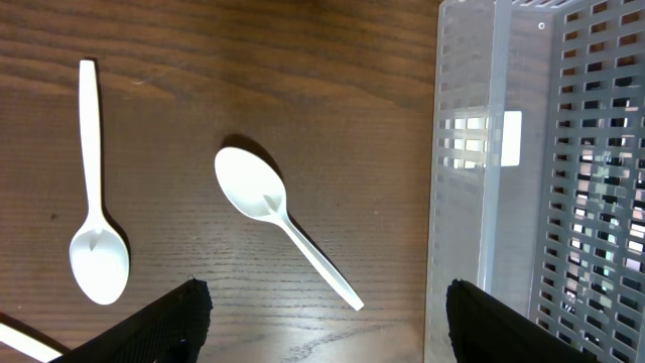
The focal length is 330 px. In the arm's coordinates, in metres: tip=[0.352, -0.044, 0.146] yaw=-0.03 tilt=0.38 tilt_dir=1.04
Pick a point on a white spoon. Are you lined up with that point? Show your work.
White spoon: at (252, 185)
Going straight down, the gripper lands at: (284, 203)
Gap right in the image ≈ -0.023 m
Gap up in the image ≈ 0.013 m
Image right, in the arm's axes = (cos(yaw), sin(yaw)) = (cos(-0.03), sin(-0.03)) = (1.000, -0.030)
Image up, in the arm's axes = (-sin(yaw), cos(yaw)) = (0.030, 1.000)
Move = gap right · image right + gap up · image up = -0.023 · (1.000, -0.030) + 0.013 · (0.030, 1.000) = (-0.023, 0.014) m
Target = tip + move = (0.352, -0.044) + (-0.023, 0.014) = (0.329, -0.030) m
Length of the move = √((-0.023)² + 0.014²) = 0.027 m
Lined up (within 0.02 m)? 0.027 ≥ 0.02, so no
